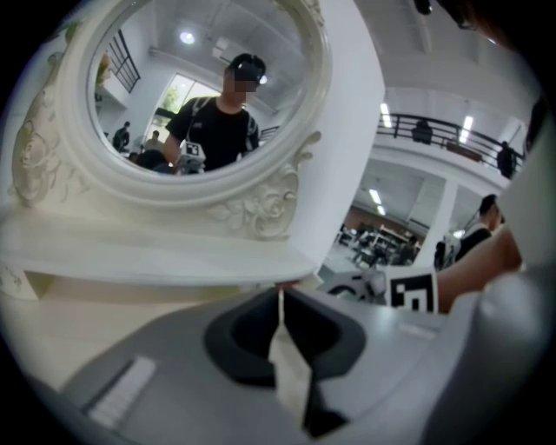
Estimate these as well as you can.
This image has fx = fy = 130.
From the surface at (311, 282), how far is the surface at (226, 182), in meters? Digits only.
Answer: 0.296
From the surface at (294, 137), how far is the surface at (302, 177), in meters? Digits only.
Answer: 0.141
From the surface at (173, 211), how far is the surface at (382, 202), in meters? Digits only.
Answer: 5.251
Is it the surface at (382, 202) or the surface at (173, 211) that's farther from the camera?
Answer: surface at (382, 202)
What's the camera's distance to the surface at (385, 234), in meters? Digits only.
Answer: 4.106
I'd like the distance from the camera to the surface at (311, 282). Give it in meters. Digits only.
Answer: 0.308
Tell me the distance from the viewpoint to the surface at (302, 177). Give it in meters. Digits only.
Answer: 0.384
